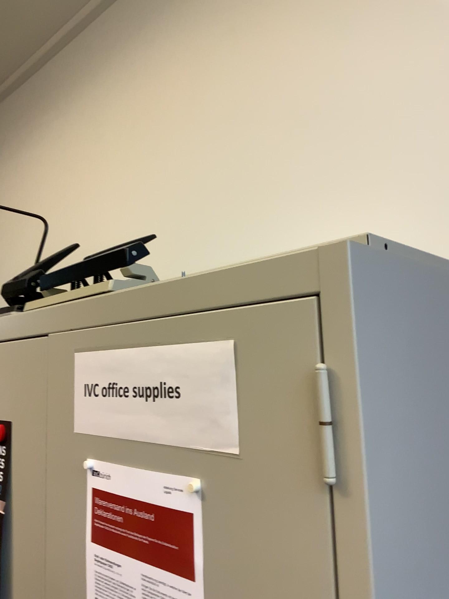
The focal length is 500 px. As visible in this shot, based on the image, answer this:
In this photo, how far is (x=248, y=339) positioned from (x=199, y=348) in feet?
0.22

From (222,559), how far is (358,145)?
0.81 metres

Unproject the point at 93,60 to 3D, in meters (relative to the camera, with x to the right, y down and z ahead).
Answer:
(-0.46, -0.83, 1.77)

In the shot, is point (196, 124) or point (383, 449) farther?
point (196, 124)

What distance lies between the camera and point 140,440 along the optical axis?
1.83 feet

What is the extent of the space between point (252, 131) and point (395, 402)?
93 centimetres

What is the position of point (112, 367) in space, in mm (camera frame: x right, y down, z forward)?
(-136, 91, 609)

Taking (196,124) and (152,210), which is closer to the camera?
(196,124)

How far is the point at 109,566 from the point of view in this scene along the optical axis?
0.58m

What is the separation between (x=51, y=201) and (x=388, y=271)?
1.73m

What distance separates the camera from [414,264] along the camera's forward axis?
50cm

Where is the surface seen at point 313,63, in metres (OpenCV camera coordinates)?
(0.20, -0.50, 1.10)

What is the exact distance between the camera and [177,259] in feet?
4.45

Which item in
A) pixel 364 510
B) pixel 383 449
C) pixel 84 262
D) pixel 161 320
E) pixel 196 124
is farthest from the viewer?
pixel 196 124

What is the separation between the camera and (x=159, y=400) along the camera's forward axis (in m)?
0.54

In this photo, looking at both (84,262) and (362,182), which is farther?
(362,182)

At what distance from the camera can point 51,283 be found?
950mm

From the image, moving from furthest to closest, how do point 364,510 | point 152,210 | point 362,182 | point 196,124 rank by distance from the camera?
point 152,210 > point 196,124 > point 362,182 > point 364,510

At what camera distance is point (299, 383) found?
418 millimetres

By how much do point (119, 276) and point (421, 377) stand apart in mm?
517

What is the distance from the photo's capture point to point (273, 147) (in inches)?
45.4

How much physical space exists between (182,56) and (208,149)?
33 cm

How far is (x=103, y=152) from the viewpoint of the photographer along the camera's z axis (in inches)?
66.5
